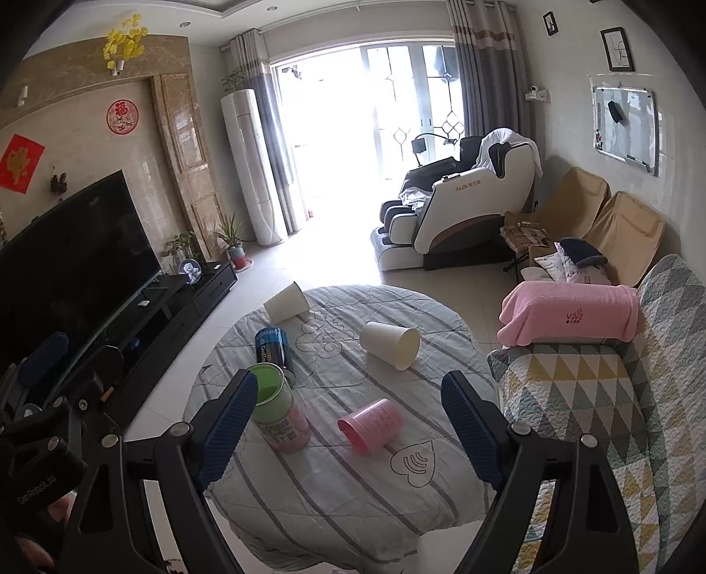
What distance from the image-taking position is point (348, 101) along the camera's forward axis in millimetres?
2568

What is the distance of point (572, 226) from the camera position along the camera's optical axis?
1.266 m

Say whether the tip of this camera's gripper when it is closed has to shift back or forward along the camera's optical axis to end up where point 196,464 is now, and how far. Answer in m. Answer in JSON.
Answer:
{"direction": "back", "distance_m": 0.068}

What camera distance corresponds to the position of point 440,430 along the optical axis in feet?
1.137

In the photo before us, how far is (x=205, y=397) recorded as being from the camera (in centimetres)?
44.8

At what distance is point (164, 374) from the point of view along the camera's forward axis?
1.473m

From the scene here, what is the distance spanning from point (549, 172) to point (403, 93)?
1.632 metres

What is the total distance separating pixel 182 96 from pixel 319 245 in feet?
6.677

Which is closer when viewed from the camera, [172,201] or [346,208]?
[172,201]

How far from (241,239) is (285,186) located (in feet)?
2.503

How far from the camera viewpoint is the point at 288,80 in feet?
8.096

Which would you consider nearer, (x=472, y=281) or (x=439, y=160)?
(x=472, y=281)

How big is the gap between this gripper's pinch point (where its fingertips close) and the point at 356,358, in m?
0.365

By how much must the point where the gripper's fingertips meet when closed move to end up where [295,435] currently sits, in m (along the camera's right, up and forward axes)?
(-0.073, -0.145, 0.208)

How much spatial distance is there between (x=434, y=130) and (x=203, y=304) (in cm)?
271.3

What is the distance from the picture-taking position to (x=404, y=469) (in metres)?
0.309

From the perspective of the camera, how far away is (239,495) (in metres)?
0.295

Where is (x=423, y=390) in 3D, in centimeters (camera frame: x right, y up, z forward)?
(12.1, -13.9, 40.8)

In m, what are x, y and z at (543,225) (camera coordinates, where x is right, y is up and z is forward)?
(1.441, 0.572, 1.572)

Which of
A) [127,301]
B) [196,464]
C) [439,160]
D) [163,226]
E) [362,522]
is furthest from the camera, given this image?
[439,160]

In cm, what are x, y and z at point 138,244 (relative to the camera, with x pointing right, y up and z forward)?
(-143.7, 40.1, 142.7)

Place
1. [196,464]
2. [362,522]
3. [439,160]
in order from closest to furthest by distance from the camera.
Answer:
[196,464] → [362,522] → [439,160]

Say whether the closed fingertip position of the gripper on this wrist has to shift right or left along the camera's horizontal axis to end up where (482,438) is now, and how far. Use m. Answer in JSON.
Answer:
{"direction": "right", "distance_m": 0.043}

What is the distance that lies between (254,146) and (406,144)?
5.116ft

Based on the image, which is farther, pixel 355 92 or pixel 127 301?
pixel 355 92

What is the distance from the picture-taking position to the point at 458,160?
205.8 cm

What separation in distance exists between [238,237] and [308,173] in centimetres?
132.5
